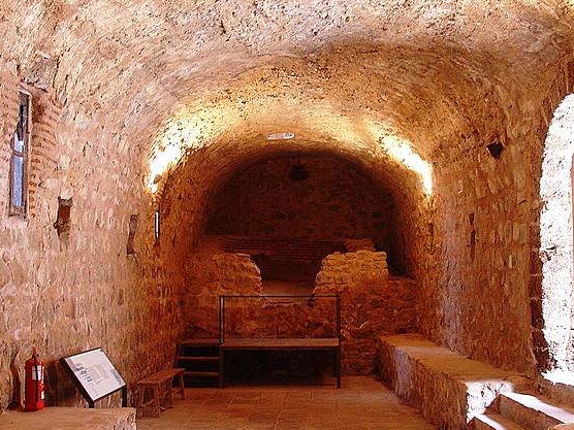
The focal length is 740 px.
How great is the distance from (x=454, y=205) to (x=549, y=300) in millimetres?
2647

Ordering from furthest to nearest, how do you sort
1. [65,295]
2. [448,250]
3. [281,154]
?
[281,154] > [448,250] > [65,295]

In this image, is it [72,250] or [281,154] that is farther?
[281,154]

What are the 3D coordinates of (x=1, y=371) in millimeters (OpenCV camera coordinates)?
(-1701, 936, 4457)

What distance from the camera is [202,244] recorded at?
11.8 m

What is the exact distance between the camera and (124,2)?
4681 mm

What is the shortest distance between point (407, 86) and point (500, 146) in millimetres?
1104

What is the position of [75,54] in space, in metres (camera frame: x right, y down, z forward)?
(-1.42, -1.08, 5.04)

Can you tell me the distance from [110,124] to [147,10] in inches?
65.5

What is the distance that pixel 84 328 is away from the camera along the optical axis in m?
6.00

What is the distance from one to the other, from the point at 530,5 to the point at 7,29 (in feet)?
10.2

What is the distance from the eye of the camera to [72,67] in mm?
5138

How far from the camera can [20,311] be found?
4739 millimetres

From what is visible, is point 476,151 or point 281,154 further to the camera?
point 281,154

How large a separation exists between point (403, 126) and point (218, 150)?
2822mm

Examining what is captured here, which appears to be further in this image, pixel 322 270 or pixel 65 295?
pixel 322 270

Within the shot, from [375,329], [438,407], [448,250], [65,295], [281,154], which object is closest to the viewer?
[65,295]

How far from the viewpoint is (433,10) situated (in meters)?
5.09

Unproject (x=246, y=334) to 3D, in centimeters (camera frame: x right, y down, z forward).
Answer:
(-58, 171, 1056)

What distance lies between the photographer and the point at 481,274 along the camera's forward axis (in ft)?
23.4

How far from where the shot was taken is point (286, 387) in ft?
31.1

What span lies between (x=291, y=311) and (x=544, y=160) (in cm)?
576

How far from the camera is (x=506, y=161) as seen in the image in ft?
21.0
